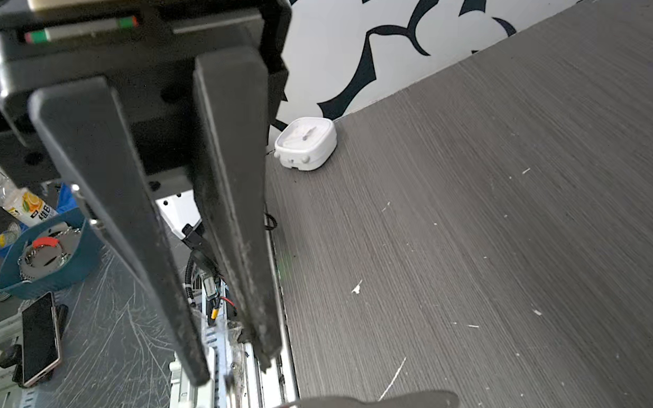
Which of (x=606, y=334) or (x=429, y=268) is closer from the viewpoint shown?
(x=606, y=334)

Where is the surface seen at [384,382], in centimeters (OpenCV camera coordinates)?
(5.9, 18.3, 39.7)

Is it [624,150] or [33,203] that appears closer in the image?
[624,150]

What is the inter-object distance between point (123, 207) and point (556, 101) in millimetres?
612

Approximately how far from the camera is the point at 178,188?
0.140 m

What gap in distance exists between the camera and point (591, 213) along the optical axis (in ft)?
1.533

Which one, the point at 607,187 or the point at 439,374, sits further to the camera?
the point at 607,187

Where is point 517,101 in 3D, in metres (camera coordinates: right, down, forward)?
(0.252, -0.129, 0.595)

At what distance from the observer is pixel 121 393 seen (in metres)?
0.449

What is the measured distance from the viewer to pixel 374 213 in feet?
1.772

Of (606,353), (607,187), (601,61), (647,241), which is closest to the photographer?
(606,353)

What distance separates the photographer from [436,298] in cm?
44.4

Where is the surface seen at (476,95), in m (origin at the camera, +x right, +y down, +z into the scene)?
(0.211, -0.147, 0.626)

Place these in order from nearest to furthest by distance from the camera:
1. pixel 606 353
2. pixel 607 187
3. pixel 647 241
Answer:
pixel 606 353
pixel 647 241
pixel 607 187

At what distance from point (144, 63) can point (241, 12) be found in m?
0.039

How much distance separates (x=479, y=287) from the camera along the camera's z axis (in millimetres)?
442

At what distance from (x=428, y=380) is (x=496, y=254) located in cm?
15.8

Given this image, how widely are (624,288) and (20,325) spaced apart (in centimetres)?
89.5

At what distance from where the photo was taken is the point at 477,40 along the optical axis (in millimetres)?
755

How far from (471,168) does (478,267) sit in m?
0.142

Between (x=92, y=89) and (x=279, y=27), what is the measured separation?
0.065 m

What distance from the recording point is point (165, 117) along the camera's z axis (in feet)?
0.367

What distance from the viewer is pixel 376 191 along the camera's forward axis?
56.3 cm
